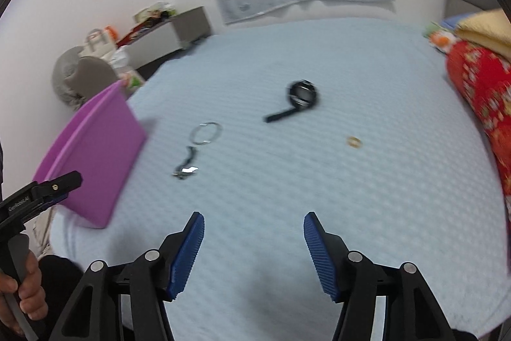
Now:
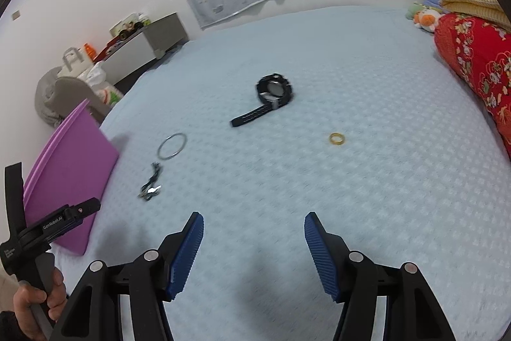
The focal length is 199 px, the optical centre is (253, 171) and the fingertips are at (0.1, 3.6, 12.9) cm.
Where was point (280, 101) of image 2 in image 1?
[307, 105]
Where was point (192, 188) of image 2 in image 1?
[229, 171]
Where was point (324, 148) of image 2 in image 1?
[343, 148]
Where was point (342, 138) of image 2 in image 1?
[358, 142]
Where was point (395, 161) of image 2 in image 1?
[399, 165]
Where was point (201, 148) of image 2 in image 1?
[235, 138]
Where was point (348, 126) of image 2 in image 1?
[364, 132]
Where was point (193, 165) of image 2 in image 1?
[229, 152]
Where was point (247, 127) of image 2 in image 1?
[277, 124]
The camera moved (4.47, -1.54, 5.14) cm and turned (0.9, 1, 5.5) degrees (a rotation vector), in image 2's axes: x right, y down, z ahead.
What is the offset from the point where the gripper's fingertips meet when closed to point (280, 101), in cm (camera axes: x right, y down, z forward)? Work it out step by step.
Same point in image 1: (307, 105)
Lens distortion: too large to triangulate
Depth: about 33.9 cm
Right of the camera: about 4.7 cm
Down from the camera: about -12.4 cm
From the fingertips = (right, down, depth) - fingertips = (4.7, -12.4, 33.9) - (0.1, 3.6, 12.9) = (4.6, -16.0, 21.0) cm
Between the fingers? no
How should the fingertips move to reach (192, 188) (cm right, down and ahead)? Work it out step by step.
Same point in image 1: (229, 171)
Lens distortion: small
Without the rotation = (229, 171) rotated by (-0.9, -1, -5.5) degrees = (226, 177)
Disparity in x = 226 - 192 = 34 px
Pixels from centre = 226 - 253 = -27 px
Depth = (focal length * move right - pixels from centre * move ahead) / disparity = (199 * 4.47 - (-27) * 5.14) / 34 = (889.53 - (-138.78)) / 34 = 1028.31 / 34 = 30.2 cm
Right of the camera: about -9.7 cm
Down from the camera: about 2.8 cm
From the fingertips = (right, down, depth) - fingertips = (-9.7, 2.8, 30.2) - (0.1, 3.6, 12.9) = (-9.8, -0.8, 17.3) cm
Between the fingers? no
